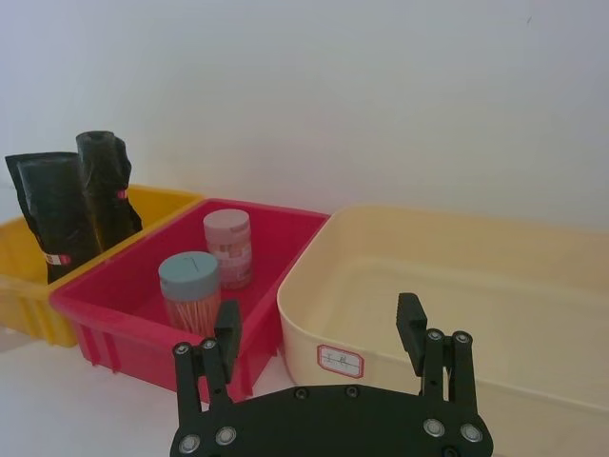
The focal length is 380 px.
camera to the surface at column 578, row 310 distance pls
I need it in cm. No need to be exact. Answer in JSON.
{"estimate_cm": 39}

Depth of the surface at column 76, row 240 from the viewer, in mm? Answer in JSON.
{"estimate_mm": 360}

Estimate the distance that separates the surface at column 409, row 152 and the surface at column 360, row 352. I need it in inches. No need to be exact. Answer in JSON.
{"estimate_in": 12}

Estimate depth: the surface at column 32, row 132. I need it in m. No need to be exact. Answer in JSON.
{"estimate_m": 0.65}

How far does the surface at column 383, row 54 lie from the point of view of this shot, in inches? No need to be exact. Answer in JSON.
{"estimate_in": 17}

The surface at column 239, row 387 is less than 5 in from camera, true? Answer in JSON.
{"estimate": false}

